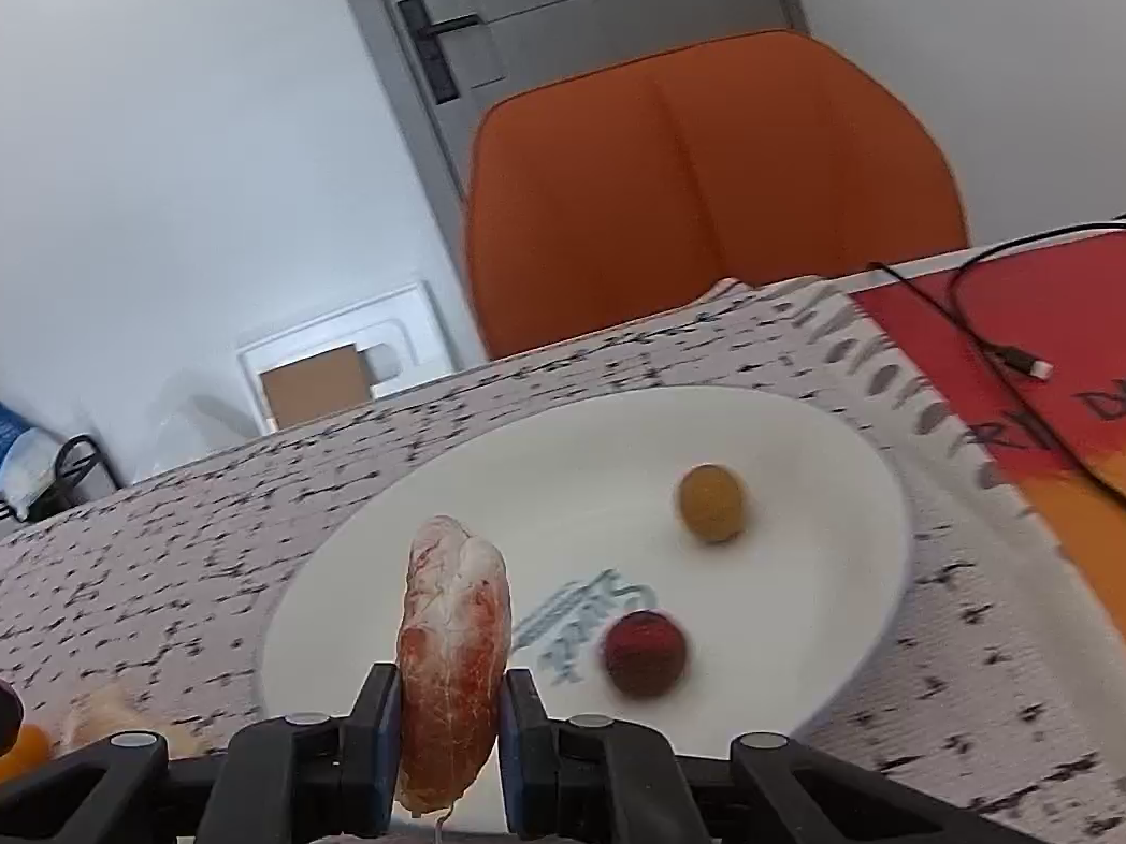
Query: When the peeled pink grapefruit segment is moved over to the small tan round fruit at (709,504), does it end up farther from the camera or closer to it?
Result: farther
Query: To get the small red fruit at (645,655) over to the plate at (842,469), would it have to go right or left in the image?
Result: right
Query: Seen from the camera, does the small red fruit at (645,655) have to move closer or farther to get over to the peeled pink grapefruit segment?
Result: closer
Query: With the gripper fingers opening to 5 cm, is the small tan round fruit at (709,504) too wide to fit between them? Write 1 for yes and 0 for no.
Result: 0
